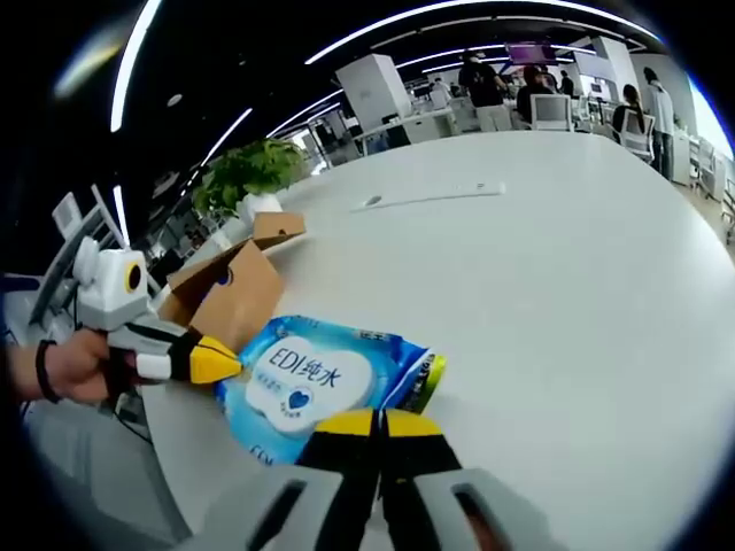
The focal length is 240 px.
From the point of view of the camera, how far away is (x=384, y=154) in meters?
0.874

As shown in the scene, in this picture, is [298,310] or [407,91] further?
[407,91]

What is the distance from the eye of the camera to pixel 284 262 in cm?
42.2

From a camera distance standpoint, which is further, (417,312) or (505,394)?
(417,312)

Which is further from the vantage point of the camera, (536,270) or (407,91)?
(407,91)

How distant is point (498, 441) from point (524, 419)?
0.81 inches

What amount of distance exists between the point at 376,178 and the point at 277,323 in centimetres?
52.6

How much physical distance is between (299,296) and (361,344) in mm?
187

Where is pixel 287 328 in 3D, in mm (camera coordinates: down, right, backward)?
(29, -77, -195)

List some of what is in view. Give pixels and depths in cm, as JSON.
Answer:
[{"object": "box", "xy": [230, 293], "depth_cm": 24.3}, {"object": "potted plant", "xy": [247, 172], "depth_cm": 56.9}, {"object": "pack", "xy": [304, 385], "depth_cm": 14.0}]

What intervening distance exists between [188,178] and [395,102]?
16.930 ft

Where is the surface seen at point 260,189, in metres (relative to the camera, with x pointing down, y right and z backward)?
(-0.307, -0.342, -0.595)

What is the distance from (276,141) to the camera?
60.0cm

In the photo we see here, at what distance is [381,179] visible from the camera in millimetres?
571

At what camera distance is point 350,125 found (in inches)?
185.80

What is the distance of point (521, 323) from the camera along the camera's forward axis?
161mm

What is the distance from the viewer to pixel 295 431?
0.380ft

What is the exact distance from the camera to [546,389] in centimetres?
11.8
